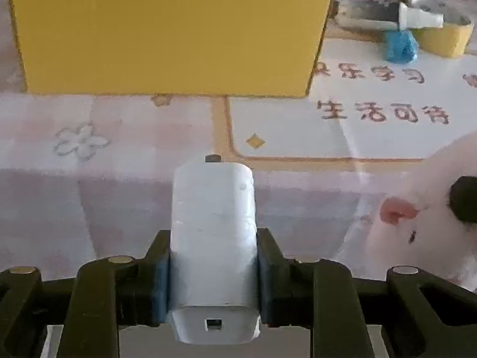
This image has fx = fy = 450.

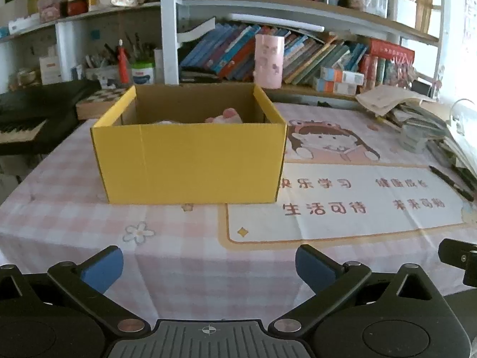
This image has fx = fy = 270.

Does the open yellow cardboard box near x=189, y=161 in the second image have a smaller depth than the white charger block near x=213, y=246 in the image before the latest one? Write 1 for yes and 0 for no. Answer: 0
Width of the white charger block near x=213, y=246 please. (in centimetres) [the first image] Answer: 2.4
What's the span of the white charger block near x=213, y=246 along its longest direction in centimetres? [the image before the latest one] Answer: 5.7
